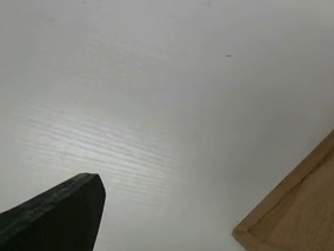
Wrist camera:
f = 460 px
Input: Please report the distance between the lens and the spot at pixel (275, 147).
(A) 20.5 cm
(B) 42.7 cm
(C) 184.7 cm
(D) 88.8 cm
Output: B
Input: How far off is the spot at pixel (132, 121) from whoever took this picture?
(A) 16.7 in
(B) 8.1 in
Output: A
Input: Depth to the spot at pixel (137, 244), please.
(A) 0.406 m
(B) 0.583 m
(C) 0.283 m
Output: A
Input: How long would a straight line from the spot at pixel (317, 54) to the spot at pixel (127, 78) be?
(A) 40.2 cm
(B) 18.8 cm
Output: B
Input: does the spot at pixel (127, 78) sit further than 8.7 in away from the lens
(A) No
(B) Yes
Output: B
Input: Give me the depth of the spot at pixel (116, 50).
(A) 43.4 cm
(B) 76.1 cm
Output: A
